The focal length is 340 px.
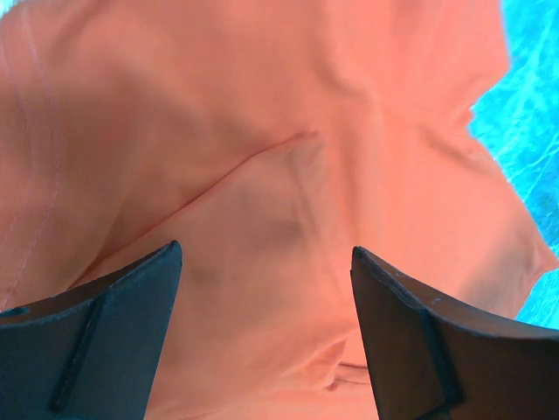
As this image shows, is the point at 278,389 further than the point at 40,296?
Yes

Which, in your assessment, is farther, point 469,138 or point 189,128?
point 469,138

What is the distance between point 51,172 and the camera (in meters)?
0.125

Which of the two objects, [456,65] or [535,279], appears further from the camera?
[535,279]

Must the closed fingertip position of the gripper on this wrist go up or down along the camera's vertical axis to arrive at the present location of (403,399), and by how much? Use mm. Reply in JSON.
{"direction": "down", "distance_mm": 31}

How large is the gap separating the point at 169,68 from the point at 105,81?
0.98 inches

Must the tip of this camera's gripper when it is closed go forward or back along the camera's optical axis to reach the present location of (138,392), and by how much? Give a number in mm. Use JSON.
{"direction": "back", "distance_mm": 42}

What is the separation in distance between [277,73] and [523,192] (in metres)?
0.346

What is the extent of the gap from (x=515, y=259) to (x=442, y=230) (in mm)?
210

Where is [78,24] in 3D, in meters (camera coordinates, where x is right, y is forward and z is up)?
(-0.068, 0.116, 0.064)

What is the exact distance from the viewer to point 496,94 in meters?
0.278

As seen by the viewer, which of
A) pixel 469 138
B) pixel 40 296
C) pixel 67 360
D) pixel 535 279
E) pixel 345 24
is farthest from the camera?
pixel 535 279

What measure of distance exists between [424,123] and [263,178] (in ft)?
0.433

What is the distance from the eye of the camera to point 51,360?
66mm

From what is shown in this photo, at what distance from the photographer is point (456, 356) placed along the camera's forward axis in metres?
0.061

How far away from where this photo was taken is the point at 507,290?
44.9 centimetres

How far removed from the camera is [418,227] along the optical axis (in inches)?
10.84

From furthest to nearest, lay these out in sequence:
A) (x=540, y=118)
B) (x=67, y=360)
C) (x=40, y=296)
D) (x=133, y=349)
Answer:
(x=540, y=118) → (x=40, y=296) → (x=133, y=349) → (x=67, y=360)

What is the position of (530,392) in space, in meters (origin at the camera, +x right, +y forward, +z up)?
(0.036, 0.048, -0.026)

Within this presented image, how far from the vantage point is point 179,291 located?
0.562 ft

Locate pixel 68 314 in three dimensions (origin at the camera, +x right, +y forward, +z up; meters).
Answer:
(-0.046, 0.074, -0.022)

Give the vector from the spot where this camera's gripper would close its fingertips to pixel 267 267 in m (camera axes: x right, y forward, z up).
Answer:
(0.000, 0.050, -0.014)

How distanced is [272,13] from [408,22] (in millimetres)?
94

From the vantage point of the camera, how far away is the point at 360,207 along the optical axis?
22.7 cm

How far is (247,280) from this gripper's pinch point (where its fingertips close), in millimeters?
50

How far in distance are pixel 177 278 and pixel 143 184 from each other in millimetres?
43

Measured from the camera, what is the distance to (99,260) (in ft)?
0.478
